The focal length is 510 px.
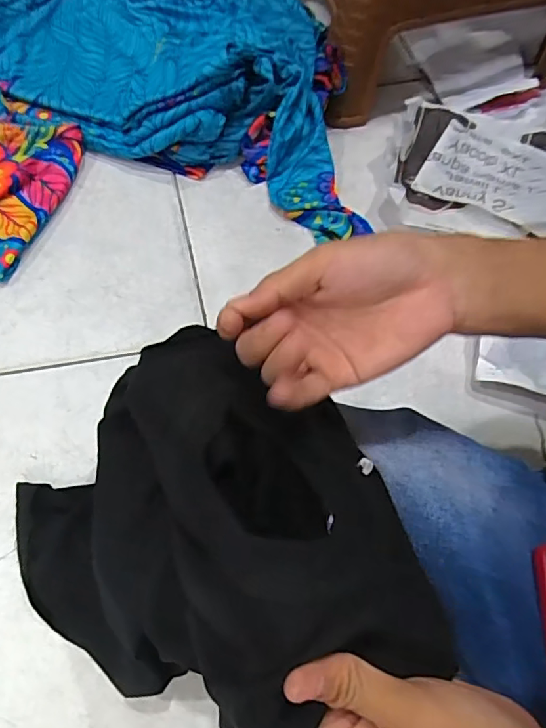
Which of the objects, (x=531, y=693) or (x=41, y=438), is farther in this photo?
(x=41, y=438)

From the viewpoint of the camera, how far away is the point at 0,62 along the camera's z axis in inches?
28.76

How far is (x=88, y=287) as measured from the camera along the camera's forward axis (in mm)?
610

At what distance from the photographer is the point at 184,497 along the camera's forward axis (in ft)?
0.964

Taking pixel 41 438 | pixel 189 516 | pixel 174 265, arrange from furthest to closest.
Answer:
pixel 174 265, pixel 41 438, pixel 189 516

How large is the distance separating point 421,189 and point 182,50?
36.5cm

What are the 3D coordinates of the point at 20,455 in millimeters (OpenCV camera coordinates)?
(-271, 99, 493)

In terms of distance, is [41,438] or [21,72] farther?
[21,72]

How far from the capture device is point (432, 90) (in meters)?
0.847

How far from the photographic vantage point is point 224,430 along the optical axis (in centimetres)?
31.5

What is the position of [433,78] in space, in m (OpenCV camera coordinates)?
(0.213, -0.404, 0.856)

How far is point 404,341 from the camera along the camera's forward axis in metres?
0.317

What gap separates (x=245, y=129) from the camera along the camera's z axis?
699mm

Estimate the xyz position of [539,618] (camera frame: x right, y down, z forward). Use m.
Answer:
(0.158, 0.161, 0.341)

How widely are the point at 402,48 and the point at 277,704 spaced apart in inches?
35.44

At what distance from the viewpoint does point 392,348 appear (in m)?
0.319

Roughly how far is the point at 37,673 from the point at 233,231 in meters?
0.550

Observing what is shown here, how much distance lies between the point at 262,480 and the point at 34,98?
0.701 metres

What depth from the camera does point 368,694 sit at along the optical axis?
0.221m

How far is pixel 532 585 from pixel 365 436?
0.137 metres

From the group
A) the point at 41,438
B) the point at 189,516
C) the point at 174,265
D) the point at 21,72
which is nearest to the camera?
the point at 189,516

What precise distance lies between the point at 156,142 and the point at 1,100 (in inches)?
9.42
